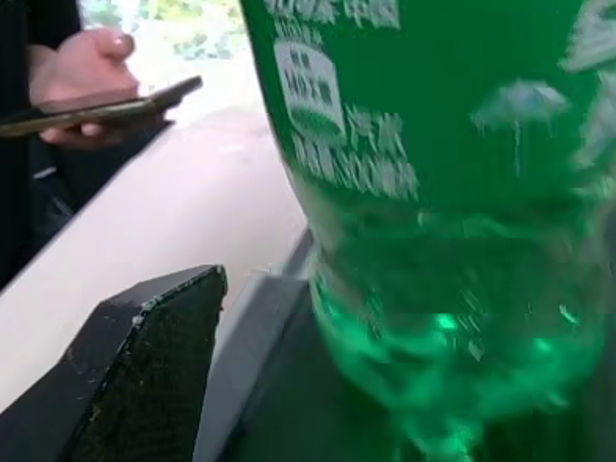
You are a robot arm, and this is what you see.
**Question:** Given 5.6 centimeters, is pixel (273, 422) nearer the camera than that? (Y/N)
**Answer:** N

**Question:** Which one is deeper in the image, pixel (174, 453) or pixel (242, 379)?
**Answer:** Looks like pixel (242, 379).

**Question:** If you measured from the camera, would pixel (30, 451) or pixel (494, 454) be closer?
**Answer:** Pixel (30, 451) is in front.

